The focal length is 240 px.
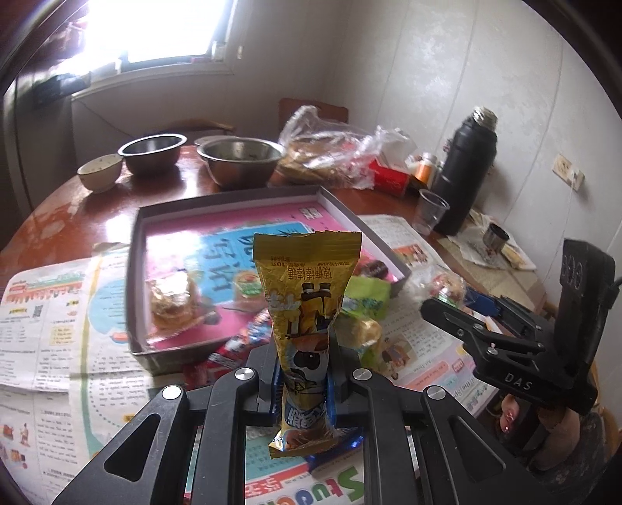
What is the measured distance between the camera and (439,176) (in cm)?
43.1

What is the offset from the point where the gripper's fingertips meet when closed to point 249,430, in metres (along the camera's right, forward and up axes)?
(-0.044, 0.021, -0.094)

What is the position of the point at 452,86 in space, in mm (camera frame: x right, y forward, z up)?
(582, 619, 719)

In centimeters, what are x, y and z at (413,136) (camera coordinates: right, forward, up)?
(47.6, 88.0, 57.8)

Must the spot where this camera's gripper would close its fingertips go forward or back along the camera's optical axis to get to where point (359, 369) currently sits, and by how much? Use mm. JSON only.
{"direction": "back", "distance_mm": 49}

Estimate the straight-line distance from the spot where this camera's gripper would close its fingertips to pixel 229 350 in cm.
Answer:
6.6

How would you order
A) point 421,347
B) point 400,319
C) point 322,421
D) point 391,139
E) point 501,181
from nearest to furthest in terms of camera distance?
1. point 322,421
2. point 421,347
3. point 400,319
4. point 391,139
5. point 501,181

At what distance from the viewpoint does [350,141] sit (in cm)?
44.0

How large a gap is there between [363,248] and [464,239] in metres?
0.309

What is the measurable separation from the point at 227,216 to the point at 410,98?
1018mm

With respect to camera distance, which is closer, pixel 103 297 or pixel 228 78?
pixel 103 297

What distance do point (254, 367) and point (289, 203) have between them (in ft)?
1.104

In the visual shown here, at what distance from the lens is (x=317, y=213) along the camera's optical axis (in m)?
0.388

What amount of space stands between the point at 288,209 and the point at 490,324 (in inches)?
14.78

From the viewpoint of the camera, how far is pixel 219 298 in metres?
0.229

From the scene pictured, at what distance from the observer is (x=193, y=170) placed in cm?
47.0

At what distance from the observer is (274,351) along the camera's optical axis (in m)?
0.096

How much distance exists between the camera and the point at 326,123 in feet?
1.434

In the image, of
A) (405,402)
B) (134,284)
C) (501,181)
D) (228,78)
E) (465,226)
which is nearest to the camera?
(405,402)

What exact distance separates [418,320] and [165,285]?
28.3cm

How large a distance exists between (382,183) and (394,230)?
18.8cm

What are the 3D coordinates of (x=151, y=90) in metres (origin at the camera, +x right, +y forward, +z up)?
(-0.786, 0.773, 0.890)

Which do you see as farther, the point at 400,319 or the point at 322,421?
the point at 400,319

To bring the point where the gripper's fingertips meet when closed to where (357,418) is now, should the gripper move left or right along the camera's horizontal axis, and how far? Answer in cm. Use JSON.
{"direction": "right", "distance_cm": 1.7}

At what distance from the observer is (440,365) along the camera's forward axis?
226mm

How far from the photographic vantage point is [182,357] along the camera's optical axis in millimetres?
159
